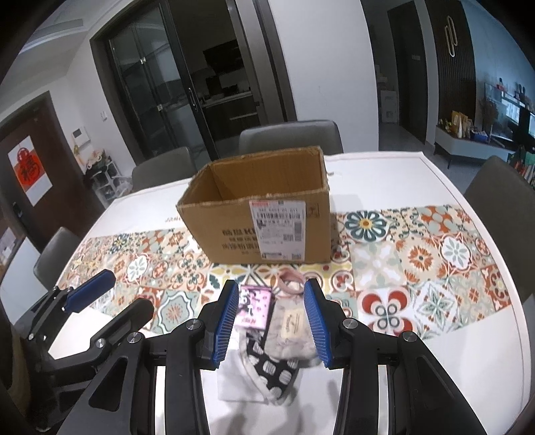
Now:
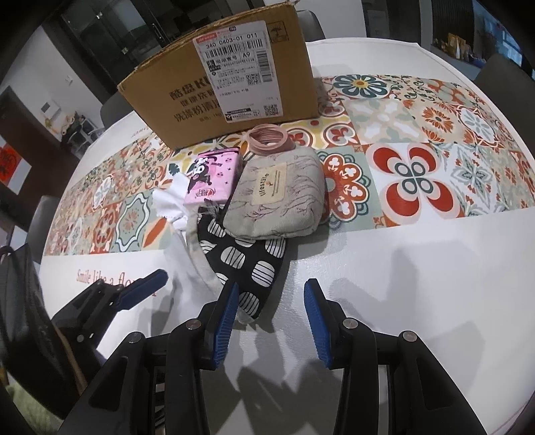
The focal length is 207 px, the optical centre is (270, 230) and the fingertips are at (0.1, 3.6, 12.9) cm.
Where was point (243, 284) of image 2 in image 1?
[274, 383]
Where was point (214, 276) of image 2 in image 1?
[258, 378]
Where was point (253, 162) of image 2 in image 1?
[281, 302]
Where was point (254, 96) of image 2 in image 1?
[286, 247]
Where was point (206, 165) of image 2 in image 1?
[248, 298]
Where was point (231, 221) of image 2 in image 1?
[269, 348]
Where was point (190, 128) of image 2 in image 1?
[232, 255]
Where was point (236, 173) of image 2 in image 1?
[270, 308]
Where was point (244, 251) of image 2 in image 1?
[275, 364]
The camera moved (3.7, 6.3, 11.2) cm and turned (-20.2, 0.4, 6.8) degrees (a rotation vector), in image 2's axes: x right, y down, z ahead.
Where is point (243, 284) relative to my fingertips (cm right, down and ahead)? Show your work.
Match in image 1: (274, 383)
Lens distortion: too large to triangulate
Depth by eye ~ 12.7 cm
Right of the camera = (x - centre x) * depth / focal length = (243 - 270) * 12.7 / 207 = -1.7 cm
Down from the camera = (y - centre y) * depth / focal length = (284 - 230) * 12.7 / 207 = 3.3 cm
From the fingertips = (right, down, depth) - fingertips = (-1.7, 3.3, 12.7) - (0.1, 3.6, 12.9) = (-1.8, -0.3, -0.2) cm
Between the fingers? yes
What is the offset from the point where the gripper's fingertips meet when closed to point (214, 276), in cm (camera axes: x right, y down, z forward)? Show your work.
Match in image 1: (258, 378)
Lens distortion: too large to triangulate
Depth by eye ~ 12.7 cm
Right of the camera ~ -3.6 cm
Down from the camera ~ 3.0 cm
From the fingertips = (right, down, depth) - fingertips = (-3.6, 3.0, 12.7) - (0.1, 3.6, 12.9) = (-3.7, -0.6, -0.2) cm
Between the fingers? maybe
